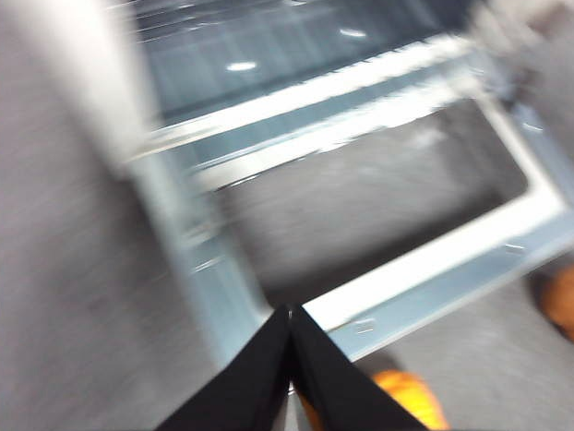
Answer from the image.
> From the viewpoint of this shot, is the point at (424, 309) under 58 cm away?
yes
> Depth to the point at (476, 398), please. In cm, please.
roughly 29.1 cm
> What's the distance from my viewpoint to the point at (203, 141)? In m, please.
roughly 0.276 m
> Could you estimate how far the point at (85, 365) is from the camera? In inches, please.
roughly 10.2 in
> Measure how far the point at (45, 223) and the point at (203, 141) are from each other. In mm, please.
roughly 119 mm
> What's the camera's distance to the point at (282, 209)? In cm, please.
roughly 31.3 cm
